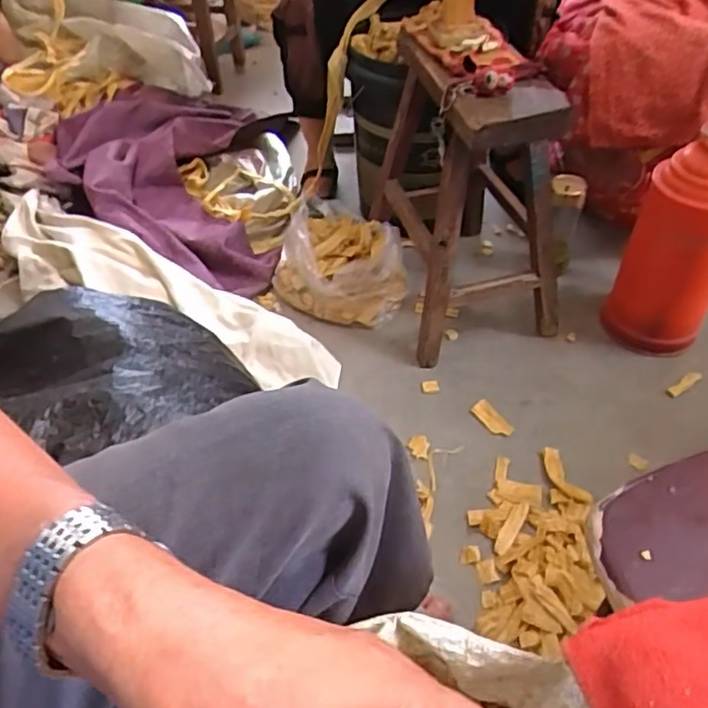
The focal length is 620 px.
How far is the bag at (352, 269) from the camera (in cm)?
119.3
